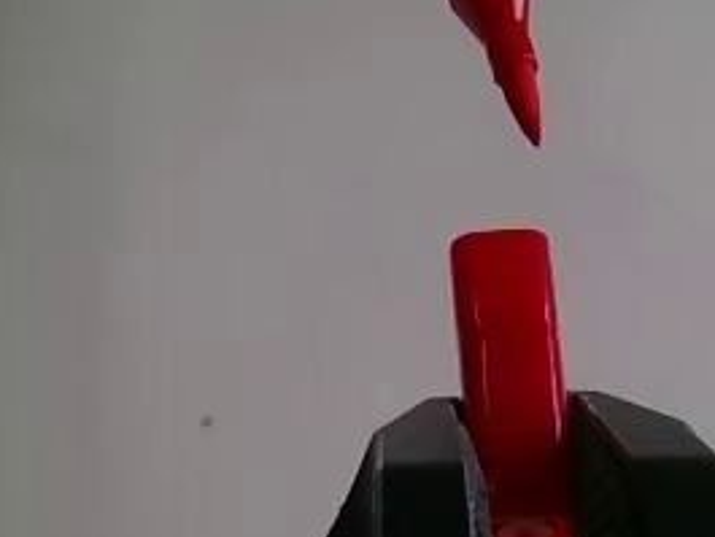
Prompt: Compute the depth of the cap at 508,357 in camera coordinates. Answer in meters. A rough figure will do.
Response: 0.10 metres.

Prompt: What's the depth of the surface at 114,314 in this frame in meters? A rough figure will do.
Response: 0.19 metres.

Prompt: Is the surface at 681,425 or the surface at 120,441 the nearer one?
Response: The surface at 681,425.

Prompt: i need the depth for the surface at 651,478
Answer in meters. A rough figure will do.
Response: 0.07 metres.

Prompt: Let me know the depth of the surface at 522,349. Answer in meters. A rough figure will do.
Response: 0.10 metres.

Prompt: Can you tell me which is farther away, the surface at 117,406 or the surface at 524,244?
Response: The surface at 117,406.

